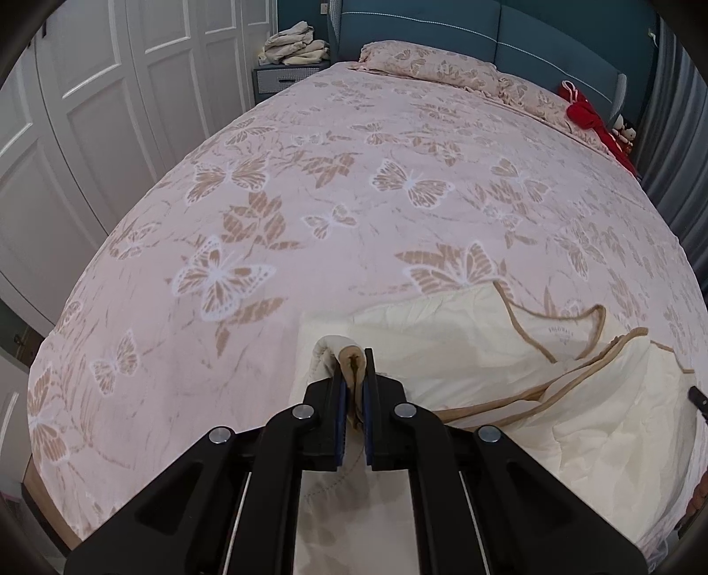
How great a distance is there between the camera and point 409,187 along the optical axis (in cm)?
39.0

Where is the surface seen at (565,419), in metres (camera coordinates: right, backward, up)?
(0.199, -0.175, -0.124)

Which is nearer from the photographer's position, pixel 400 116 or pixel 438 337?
pixel 438 337

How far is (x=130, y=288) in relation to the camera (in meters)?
0.249

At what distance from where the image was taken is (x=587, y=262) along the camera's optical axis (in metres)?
0.330

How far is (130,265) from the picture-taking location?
26.8 cm

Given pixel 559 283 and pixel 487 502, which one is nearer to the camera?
pixel 487 502

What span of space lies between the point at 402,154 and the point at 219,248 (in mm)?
356

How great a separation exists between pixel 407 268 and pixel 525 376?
0.557 ft

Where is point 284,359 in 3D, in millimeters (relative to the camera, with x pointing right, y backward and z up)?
(-60, -226, -63)

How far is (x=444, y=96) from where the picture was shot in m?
0.788

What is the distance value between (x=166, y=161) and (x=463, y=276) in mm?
1246

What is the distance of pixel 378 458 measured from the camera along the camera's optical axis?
0.064m

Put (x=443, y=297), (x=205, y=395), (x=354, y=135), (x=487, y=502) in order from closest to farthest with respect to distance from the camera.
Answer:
(x=487, y=502) → (x=205, y=395) → (x=443, y=297) → (x=354, y=135)

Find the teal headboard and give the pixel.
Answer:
(486, 26)

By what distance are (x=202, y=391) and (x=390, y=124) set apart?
24.03 inches

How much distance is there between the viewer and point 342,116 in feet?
1.813

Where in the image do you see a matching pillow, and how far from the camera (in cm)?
[434,61], 87.4 cm

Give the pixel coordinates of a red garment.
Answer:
(588, 115)

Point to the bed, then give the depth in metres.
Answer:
(309, 176), 0.386 metres

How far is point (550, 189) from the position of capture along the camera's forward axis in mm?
454
